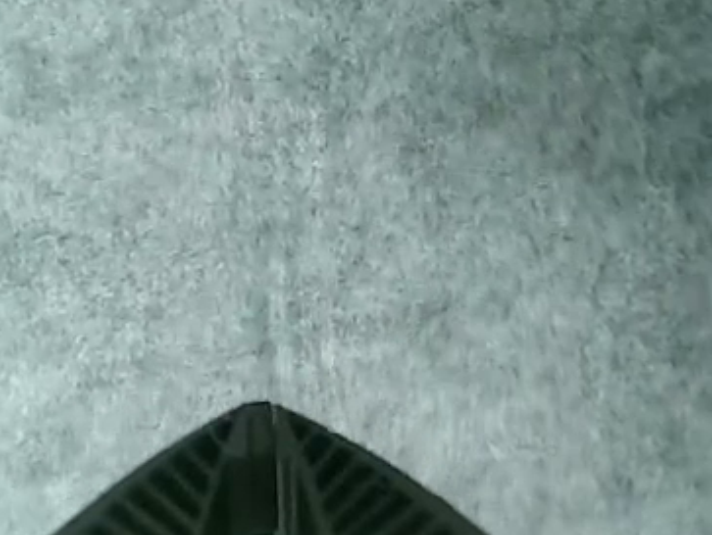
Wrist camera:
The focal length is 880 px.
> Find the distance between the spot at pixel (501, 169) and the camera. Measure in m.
I'd say 0.21 m.
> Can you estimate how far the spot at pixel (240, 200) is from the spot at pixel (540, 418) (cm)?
Roughly 9 cm.
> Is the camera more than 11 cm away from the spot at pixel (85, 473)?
yes
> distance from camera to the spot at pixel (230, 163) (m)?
0.22 m from the camera.
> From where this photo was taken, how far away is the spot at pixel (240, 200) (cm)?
The spot at pixel (240, 200) sits about 22 cm away.
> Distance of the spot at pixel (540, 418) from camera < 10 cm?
no
